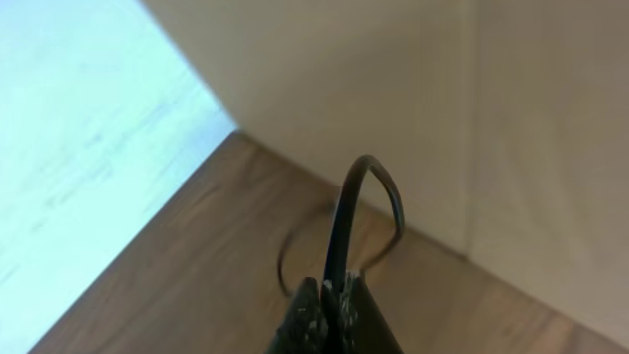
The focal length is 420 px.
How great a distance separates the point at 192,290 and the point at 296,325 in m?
0.528

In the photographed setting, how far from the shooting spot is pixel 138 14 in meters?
0.498

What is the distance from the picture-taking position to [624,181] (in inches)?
8.74

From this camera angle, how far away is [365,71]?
301 mm

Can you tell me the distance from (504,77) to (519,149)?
6.1cm

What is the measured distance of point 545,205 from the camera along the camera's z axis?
0.289m

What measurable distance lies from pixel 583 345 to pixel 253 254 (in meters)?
0.386

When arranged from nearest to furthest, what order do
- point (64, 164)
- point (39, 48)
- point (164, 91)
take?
point (39, 48), point (64, 164), point (164, 91)

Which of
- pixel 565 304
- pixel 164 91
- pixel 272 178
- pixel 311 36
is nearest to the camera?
pixel 311 36

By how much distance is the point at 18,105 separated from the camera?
0.443 metres

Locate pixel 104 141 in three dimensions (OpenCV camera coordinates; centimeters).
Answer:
(-26.8, -4.5, 53.3)

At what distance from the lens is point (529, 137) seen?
24.4 centimetres

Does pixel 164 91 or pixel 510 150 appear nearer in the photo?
pixel 510 150

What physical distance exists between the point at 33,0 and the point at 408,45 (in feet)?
1.271

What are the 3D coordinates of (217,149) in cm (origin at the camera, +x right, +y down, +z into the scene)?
(-15.9, -4.5, 68.4)

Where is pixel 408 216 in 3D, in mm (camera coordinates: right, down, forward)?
(110, 46, 487)

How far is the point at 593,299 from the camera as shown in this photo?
1.157ft

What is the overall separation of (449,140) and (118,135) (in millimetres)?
430

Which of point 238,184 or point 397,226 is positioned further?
point 238,184

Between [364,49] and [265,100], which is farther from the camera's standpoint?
[265,100]

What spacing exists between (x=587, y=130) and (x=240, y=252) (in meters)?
0.452

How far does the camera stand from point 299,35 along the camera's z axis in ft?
1.049

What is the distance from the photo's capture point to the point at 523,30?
0.188 meters
